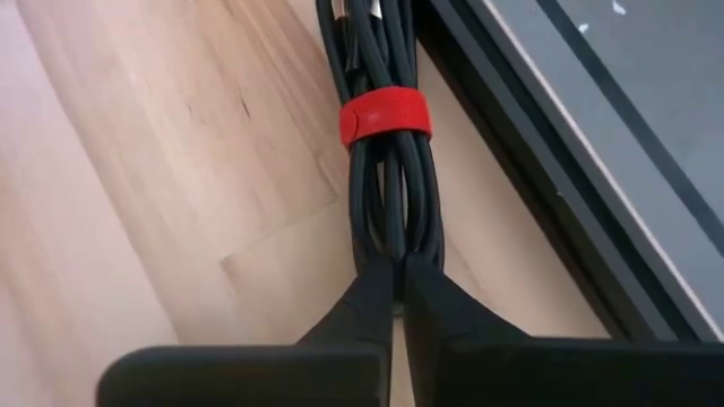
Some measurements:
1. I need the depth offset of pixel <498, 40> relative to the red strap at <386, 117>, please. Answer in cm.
~2.5 cm
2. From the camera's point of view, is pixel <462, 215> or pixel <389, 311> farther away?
pixel <462, 215>
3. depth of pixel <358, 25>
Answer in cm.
~11.8 cm
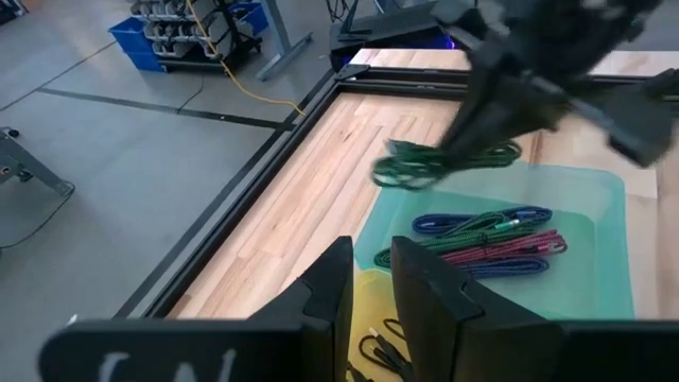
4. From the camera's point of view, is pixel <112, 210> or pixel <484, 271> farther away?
pixel <112, 210>
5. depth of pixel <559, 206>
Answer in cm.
~43.3 cm
